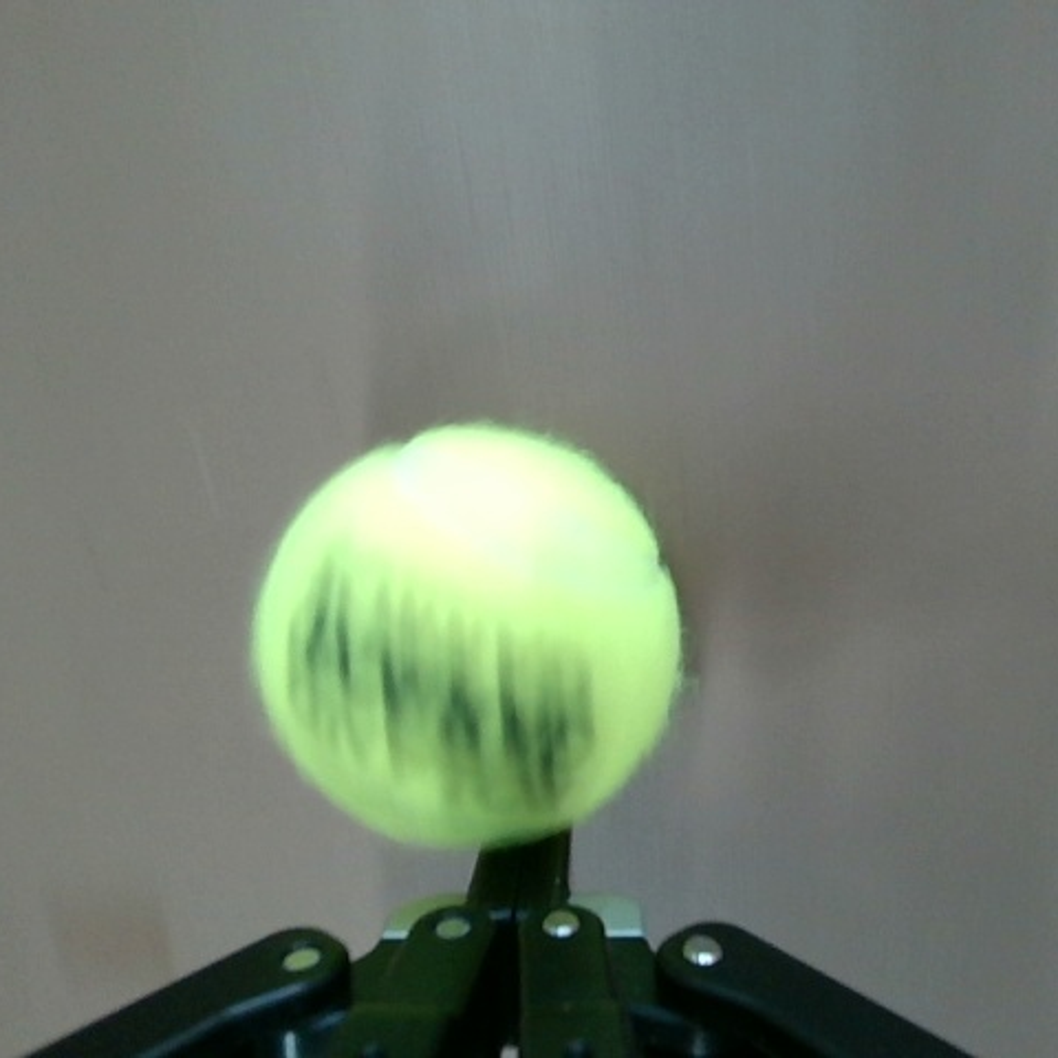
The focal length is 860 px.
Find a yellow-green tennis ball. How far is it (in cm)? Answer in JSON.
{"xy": [468, 618], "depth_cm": 14.0}
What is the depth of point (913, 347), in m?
0.159
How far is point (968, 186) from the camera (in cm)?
15.4
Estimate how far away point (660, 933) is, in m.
0.185
